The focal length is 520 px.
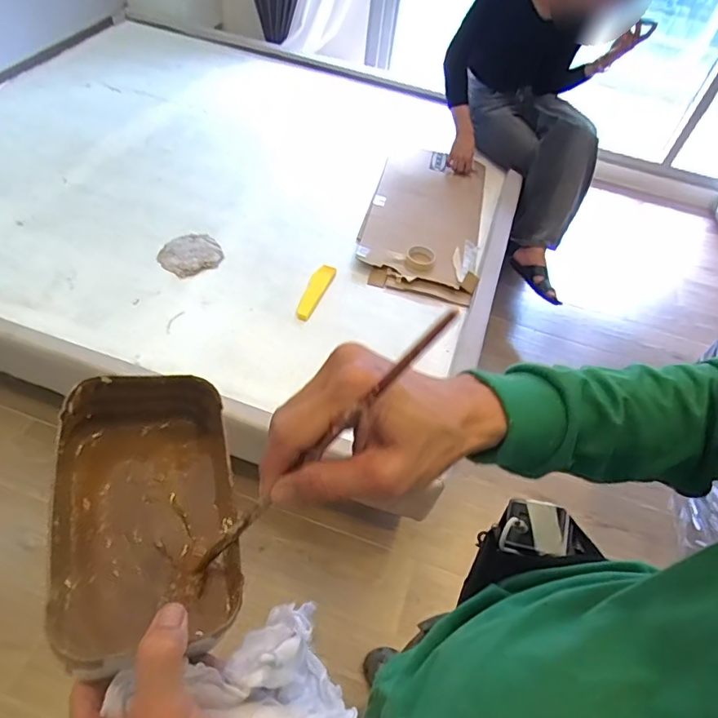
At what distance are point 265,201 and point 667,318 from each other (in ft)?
5.757

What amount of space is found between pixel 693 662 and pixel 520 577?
0.221 meters

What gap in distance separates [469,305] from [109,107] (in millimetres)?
1500

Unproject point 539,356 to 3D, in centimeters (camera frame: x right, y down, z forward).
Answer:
(73.6, -1.2, 210.7)

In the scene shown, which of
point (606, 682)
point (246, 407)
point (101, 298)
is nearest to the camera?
point (606, 682)

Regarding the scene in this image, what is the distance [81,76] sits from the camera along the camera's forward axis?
1.973 m

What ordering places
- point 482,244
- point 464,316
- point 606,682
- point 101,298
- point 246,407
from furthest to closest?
1. point 482,244
2. point 464,316
3. point 101,298
4. point 246,407
5. point 606,682

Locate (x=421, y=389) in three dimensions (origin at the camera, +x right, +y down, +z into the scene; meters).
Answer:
(0.033, 0.016, 0.271)

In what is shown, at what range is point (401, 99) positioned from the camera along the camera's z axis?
216.7cm

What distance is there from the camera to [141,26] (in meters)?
2.173

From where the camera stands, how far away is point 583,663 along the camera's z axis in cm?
31.1

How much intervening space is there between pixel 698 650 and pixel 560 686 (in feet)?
0.275

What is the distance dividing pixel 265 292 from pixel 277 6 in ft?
5.139

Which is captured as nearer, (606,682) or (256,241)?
(606,682)

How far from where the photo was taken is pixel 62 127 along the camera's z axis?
5.928 feet

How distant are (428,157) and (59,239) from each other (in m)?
1.269

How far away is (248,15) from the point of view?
236.2 cm

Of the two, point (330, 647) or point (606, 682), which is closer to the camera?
point (606, 682)

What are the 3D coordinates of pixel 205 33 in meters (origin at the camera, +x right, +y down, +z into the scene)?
(-0.631, -1.334, 2.122)

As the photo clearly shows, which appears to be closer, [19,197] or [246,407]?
[246,407]

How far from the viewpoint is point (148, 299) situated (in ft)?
4.558

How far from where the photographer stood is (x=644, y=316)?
2235 millimetres

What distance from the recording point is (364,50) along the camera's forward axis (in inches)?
95.24
